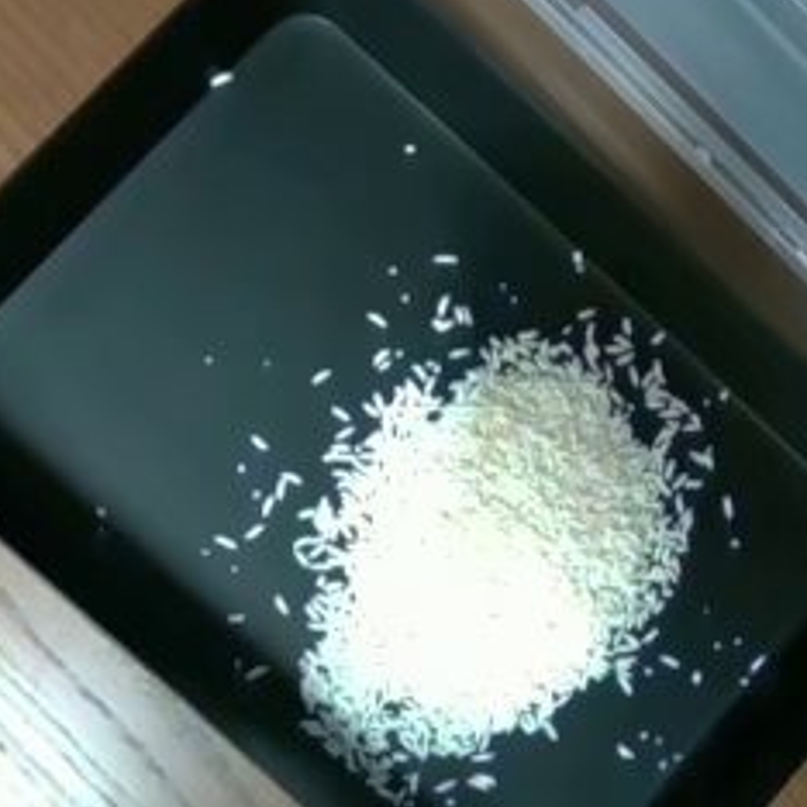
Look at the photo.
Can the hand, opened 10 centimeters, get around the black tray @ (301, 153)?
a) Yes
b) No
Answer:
b) No
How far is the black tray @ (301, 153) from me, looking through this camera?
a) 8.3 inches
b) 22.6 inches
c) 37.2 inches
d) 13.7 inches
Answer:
d) 13.7 inches
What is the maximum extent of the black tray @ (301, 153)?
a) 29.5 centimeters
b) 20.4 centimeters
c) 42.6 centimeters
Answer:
a) 29.5 centimeters
